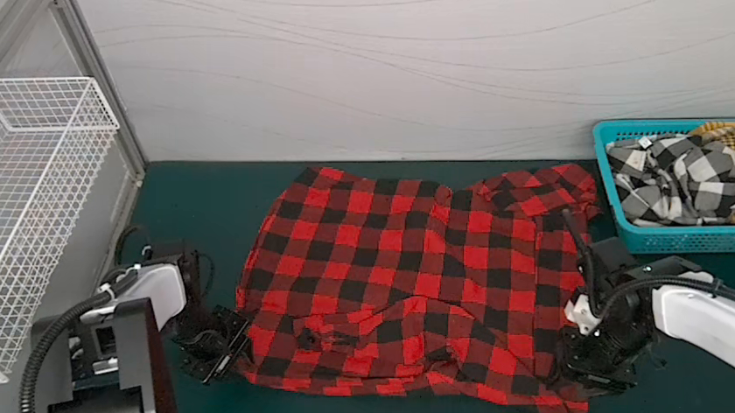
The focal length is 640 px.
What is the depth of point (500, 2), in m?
1.015
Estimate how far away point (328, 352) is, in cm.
96.5
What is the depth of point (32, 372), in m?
0.474
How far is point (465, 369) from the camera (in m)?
0.927
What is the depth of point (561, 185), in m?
1.184
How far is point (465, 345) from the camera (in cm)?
95.9
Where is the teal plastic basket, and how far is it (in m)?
(607, 133), 1.179 m
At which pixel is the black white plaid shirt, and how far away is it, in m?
(659, 179), 1.126 m
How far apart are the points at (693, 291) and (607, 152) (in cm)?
55.3
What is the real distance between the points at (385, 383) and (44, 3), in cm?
73.6
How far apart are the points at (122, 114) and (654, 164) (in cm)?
96.7
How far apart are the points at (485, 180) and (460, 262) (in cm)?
18.3
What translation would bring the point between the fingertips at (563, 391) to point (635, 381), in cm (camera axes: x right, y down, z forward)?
7.7, -3.4, -7.5
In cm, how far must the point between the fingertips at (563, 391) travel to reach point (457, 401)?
15.1
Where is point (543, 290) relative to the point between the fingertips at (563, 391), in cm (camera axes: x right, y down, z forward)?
0.1, -12.5, 14.4
